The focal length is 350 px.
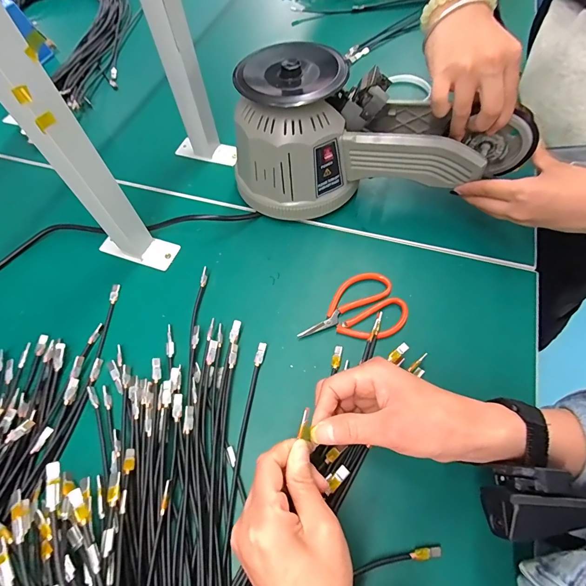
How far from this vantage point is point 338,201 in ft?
1.420

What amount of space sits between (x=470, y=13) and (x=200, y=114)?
1.046 feet

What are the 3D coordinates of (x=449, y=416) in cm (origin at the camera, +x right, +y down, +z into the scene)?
(10.3, 8.1, 23.0)

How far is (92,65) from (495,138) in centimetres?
72.2

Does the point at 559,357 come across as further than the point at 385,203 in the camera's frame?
Yes

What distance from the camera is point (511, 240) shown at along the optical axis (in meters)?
0.411

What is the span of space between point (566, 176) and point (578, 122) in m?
0.163

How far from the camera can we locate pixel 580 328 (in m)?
1.543

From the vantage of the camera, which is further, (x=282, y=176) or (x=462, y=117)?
(x=282, y=176)

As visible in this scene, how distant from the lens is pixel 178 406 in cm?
32.8

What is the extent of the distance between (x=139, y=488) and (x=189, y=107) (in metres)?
0.433

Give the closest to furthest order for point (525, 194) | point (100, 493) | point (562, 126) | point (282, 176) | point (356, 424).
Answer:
1. point (356, 424)
2. point (100, 493)
3. point (525, 194)
4. point (282, 176)
5. point (562, 126)

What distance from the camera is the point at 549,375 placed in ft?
5.679

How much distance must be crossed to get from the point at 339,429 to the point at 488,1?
0.384 m

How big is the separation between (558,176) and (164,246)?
0.424 metres

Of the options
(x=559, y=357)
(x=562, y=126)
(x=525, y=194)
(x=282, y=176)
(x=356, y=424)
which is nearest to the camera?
(x=356, y=424)

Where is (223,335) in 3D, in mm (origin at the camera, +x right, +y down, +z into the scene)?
(-72, 44, 363)

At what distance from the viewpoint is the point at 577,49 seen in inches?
16.07

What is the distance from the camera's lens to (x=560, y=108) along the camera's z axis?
0.434 metres

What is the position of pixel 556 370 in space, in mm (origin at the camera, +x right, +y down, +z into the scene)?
(1285, 378, 1706)

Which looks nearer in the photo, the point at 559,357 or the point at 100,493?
the point at 100,493

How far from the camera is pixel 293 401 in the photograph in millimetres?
340

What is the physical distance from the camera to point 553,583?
208 millimetres
